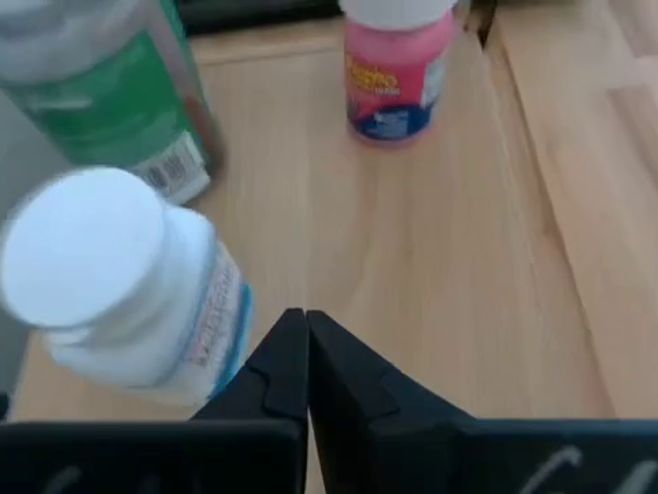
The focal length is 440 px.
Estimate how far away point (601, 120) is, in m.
0.34
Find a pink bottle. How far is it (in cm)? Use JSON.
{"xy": [399, 29], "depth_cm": 14.3}
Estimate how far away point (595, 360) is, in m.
0.27
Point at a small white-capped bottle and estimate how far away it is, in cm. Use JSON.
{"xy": [115, 272], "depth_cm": 9.2}
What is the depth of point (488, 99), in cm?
19.2
